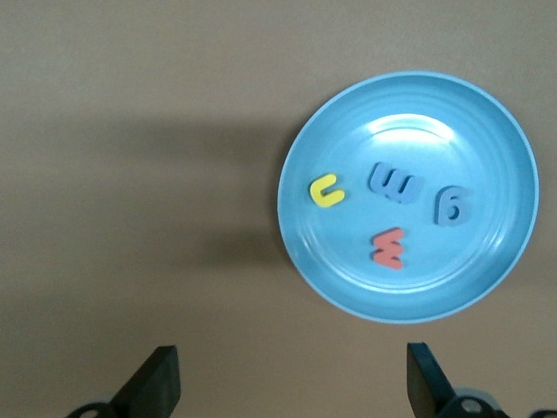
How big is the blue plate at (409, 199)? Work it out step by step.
True size ≈ 19.5 cm
Opposite edges: (278, 197), (538, 197)
Size in the image = 538 − 278 = 260 px
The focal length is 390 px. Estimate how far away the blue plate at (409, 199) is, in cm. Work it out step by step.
Distance = focal length × true size / size in the image = 390 × 19.5 / 260 = 29.2 cm
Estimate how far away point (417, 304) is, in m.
0.321
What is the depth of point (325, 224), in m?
0.317
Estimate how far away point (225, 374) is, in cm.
36.2
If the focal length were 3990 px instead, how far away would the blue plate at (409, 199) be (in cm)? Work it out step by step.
Distance = focal length × true size / size in the image = 3990 × 19.5 / 260 = 299.2 cm
